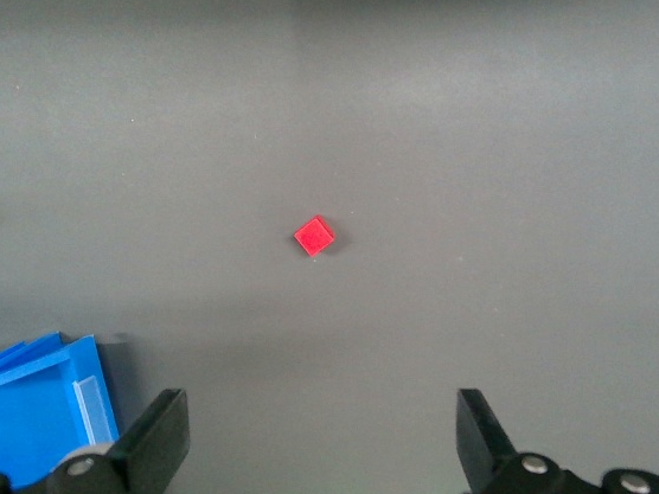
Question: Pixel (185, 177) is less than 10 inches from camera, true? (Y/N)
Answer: N

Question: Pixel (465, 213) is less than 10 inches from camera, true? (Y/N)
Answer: N

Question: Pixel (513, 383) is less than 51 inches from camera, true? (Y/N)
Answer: Y

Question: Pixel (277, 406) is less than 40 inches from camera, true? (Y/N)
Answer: Y

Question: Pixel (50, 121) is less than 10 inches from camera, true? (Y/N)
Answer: N

